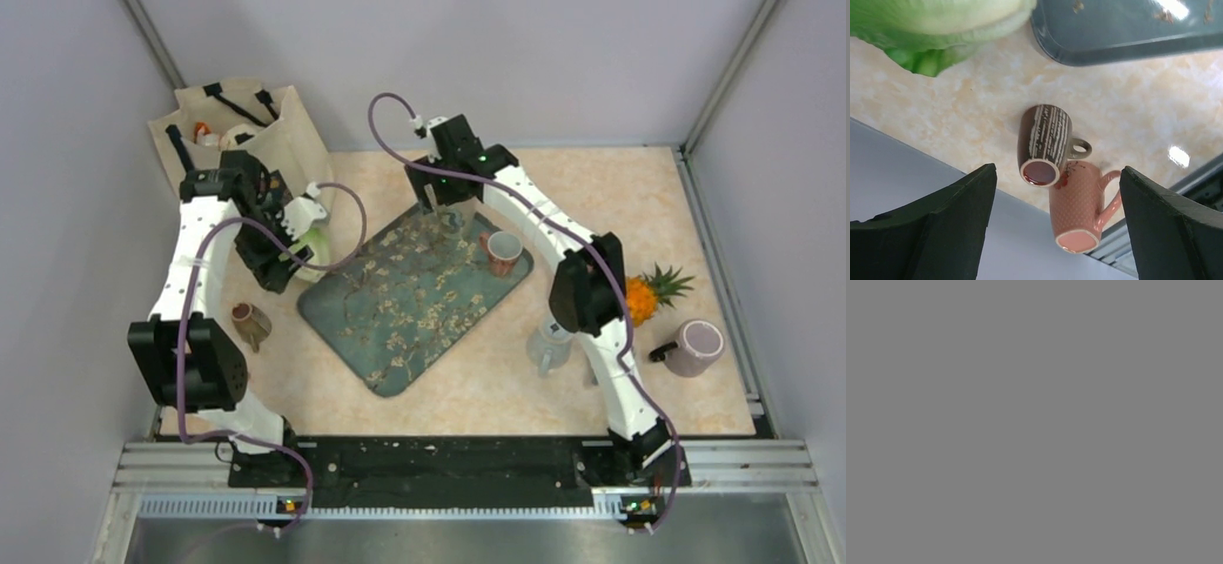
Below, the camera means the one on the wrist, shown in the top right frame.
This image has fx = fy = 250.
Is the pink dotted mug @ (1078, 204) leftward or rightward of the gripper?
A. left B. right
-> B. right
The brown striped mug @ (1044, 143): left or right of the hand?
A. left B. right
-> A. left
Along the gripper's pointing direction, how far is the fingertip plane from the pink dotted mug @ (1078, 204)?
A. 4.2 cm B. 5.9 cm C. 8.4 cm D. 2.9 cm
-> B. 5.9 cm
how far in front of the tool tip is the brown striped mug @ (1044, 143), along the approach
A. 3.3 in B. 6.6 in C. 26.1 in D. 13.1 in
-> A. 3.3 in
